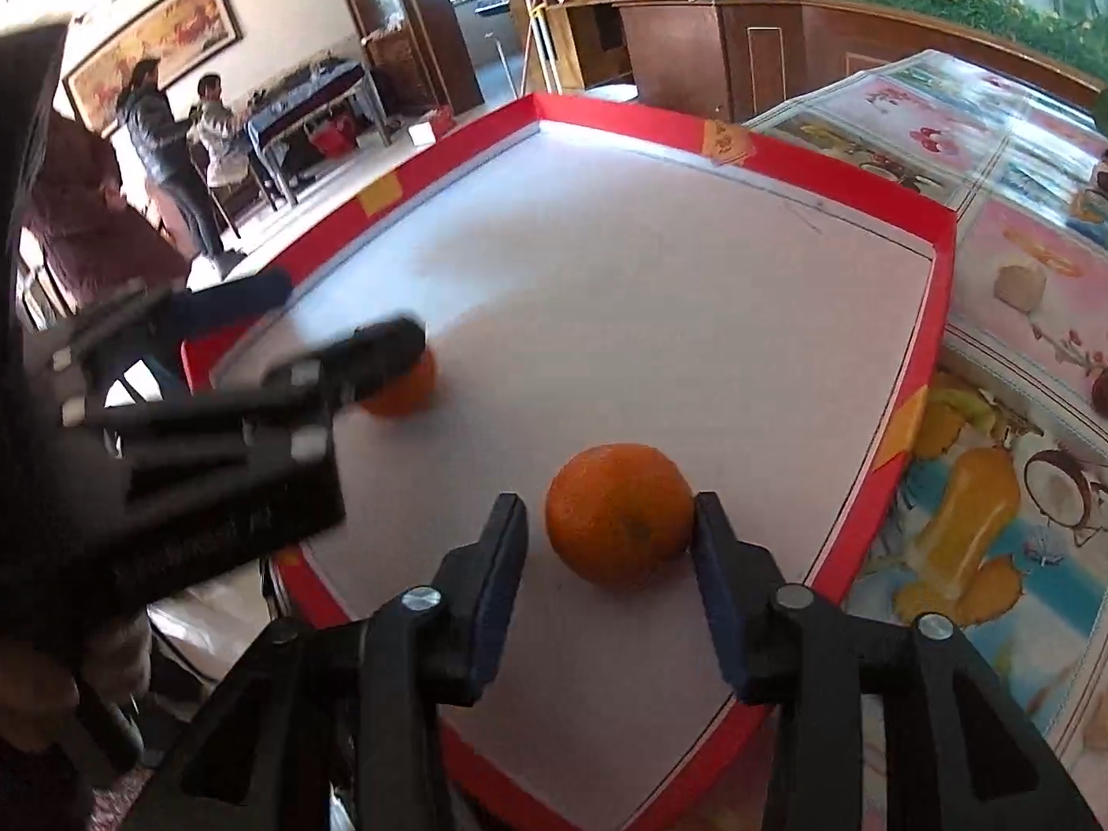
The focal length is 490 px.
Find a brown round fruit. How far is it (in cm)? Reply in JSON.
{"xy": [619, 502], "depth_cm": 9.9}
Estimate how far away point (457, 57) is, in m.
2.688
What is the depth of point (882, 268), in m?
0.161
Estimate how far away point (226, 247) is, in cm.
240.7
